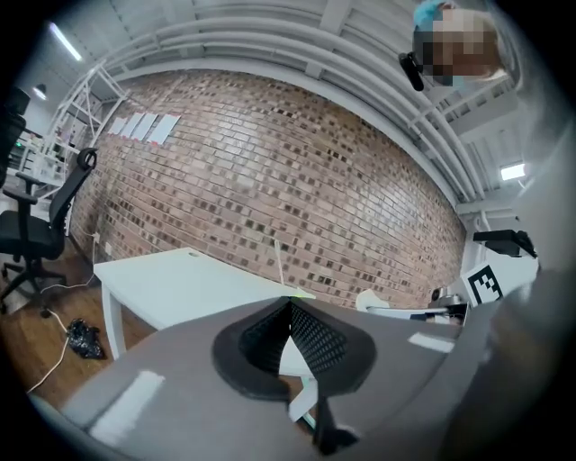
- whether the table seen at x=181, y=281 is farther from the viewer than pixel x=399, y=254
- No
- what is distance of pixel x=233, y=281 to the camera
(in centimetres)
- 60.6 centimetres
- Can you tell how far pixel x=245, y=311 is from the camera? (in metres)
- 0.075 metres
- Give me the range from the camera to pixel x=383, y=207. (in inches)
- 39.1 inches
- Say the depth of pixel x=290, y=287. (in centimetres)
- 83.5 centimetres
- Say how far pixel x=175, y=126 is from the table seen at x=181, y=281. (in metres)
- 1.192 metres
